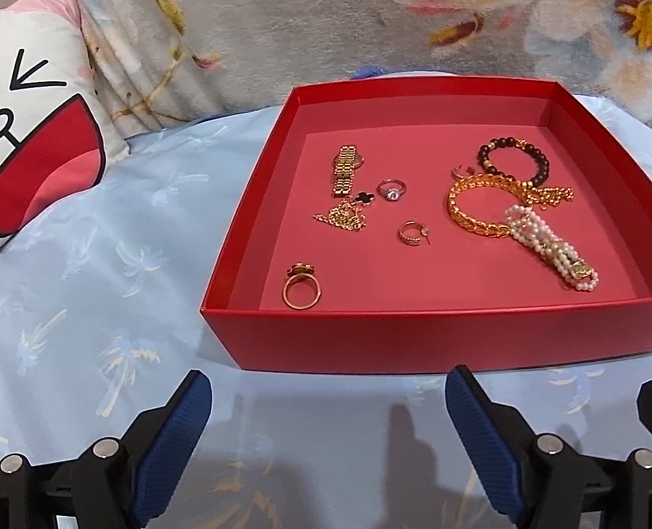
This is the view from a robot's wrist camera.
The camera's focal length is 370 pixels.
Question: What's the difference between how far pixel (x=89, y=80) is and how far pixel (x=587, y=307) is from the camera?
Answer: 23.9cm

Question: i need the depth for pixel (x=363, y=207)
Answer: 24.1cm

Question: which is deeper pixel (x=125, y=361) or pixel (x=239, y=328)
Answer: pixel (x=125, y=361)

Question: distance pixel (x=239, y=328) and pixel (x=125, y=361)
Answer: 8.7cm

